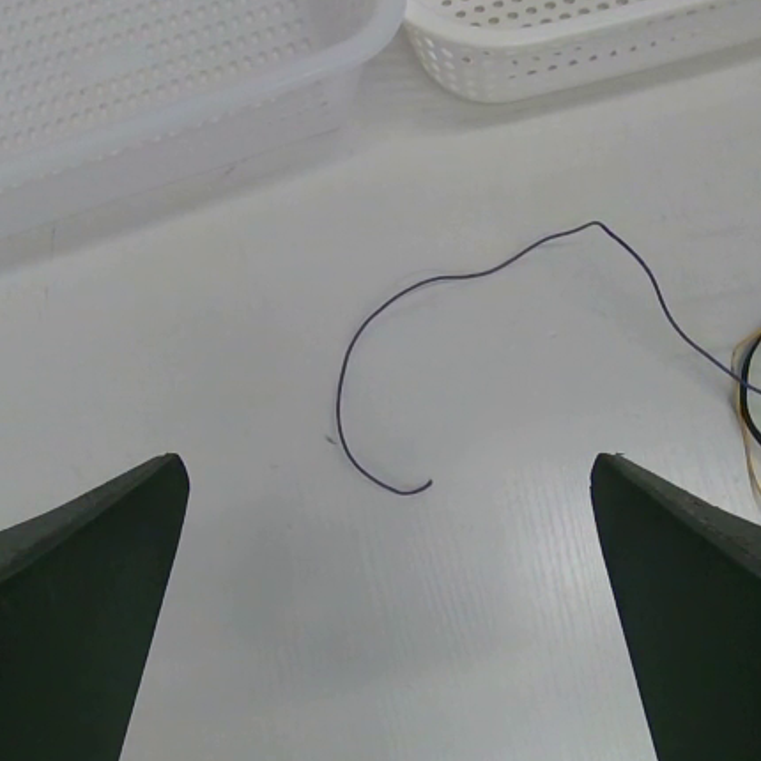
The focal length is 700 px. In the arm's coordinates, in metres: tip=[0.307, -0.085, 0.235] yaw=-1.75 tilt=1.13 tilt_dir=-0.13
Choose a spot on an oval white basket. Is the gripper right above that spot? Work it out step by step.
Oval white basket: pixel (478, 34)
Spot straight below the gripper: (434, 526)
Gap right in the image ≈ 0.028 m
Gap up in the image ≈ 0.225 m
Image right, in the arm's axes = (cos(yaw), sin(yaw)) = (cos(-1.75), sin(-1.75)) = (-0.178, -0.984)
Image up, in the arm's axes = (-sin(yaw), cos(yaw)) = (0.984, -0.178)
Move = gap right * image right + gap up * image up = 0.028 * (-0.178, -0.984) + 0.225 * (0.984, -0.178) = (0.216, -0.068) m
New position = tip + move = (0.307, -0.085) + (0.216, -0.068) = (0.523, -0.153) m
Distance to move = sqrt(0.216^2 + (-0.068)^2) = 0.226 m
Lined up (within 0.02 m)? 0.226 >= 0.02, so no
